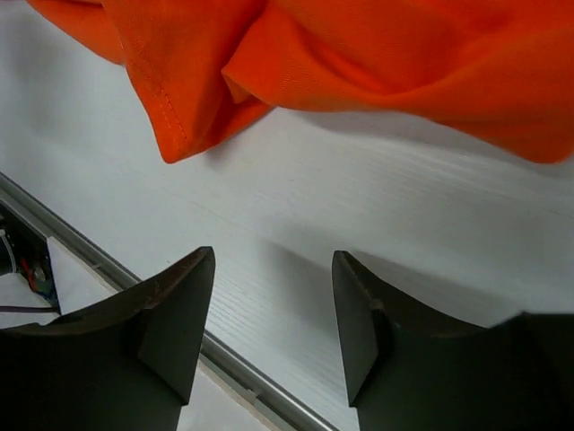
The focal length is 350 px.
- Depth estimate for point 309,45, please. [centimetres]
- Estimated at 12.3 centimetres.
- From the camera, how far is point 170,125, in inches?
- It's roughly 6.4 inches from the lens.
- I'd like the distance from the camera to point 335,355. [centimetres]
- Roughly 17.9 centimetres from the viewpoint.
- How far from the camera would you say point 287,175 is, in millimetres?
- Estimated at 164 millimetres.
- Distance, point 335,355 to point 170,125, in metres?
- Around 0.139 metres, point to point.
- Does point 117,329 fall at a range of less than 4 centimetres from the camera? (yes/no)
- No.
